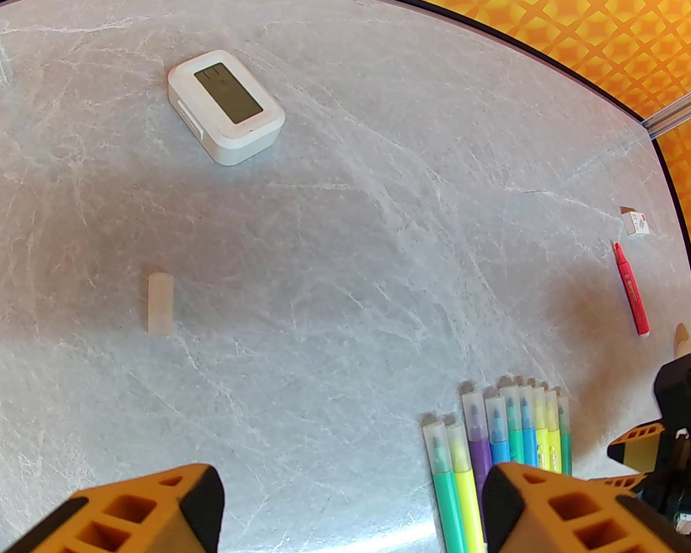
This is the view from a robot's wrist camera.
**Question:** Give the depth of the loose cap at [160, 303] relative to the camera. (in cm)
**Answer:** Around 21.9 cm.

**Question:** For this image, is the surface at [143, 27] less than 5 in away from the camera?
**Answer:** No.

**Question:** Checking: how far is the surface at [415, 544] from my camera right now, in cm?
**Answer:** Around 23.1 cm.

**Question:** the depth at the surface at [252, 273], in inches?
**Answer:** Around 9.6 in.

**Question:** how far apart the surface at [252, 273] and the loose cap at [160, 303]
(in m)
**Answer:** Around 0.061 m.

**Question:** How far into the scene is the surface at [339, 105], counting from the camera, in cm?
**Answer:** Around 30.0 cm.

